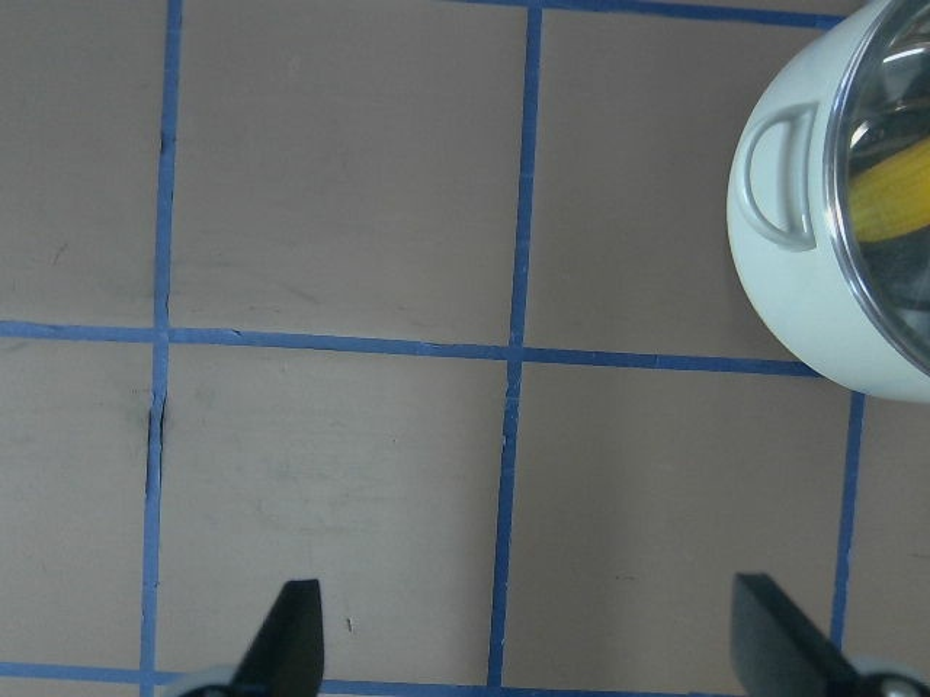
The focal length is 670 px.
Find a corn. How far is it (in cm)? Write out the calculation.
Pixel: (890, 196)
Edge pixels: (889, 157), (889, 238)
Apparent span = 238 - 157 = 81 px
Actual span ≈ 5.0 cm
Distance from the camera = focal length × actual span / apparent span = 670 × 5.0 / 81 = 41.4 cm
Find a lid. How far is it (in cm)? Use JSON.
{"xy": [895, 224], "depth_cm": 38.6}
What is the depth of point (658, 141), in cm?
45.8
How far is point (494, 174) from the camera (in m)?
0.456
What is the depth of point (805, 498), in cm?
46.9
